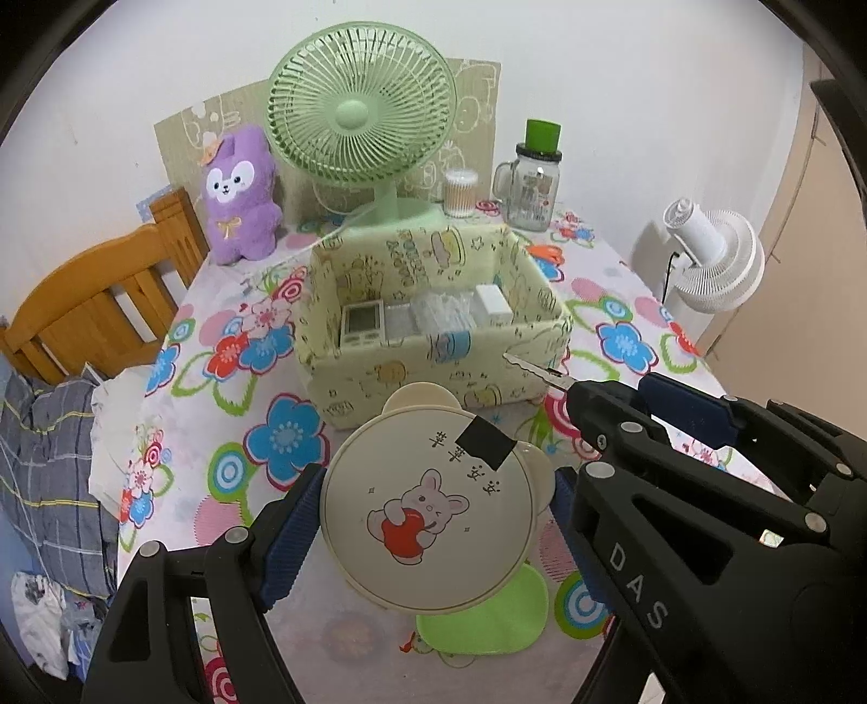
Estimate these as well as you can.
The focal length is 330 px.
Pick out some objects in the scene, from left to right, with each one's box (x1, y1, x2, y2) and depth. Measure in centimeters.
- purple plush toy: [203, 125, 282, 264], 40.0 cm
- cotton swab container: [443, 168, 478, 218], 49.6 cm
- glass mason jar mug: [492, 143, 562, 231], 43.9 cm
- green plastic lid: [525, 119, 561, 153], 37.2 cm

